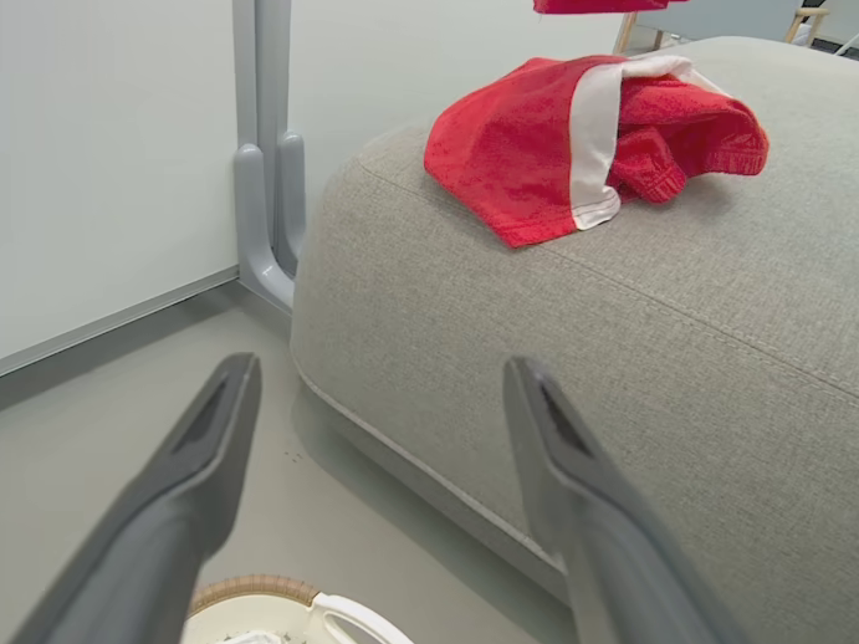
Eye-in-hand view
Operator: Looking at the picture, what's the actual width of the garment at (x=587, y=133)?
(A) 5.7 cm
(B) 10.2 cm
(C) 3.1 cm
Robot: (B) 10.2 cm
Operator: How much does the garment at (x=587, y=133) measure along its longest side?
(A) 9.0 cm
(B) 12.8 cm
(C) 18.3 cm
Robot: (C) 18.3 cm
